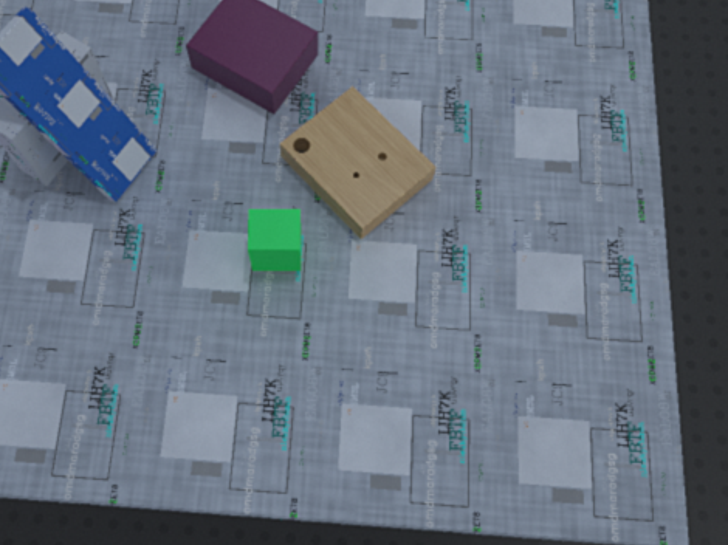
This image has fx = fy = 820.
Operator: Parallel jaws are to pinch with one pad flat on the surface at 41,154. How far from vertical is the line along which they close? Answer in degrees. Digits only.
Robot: 90
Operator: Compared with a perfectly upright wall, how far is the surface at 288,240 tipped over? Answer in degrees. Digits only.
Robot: 89
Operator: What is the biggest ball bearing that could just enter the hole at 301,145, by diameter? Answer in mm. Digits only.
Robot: 16
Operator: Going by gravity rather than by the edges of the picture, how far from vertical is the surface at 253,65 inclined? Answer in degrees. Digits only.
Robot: 90
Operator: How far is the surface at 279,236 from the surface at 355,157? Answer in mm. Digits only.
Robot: 117
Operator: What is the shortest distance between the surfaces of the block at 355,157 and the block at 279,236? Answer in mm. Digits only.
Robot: 37
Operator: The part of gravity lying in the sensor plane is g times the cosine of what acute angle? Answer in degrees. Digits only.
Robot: 71
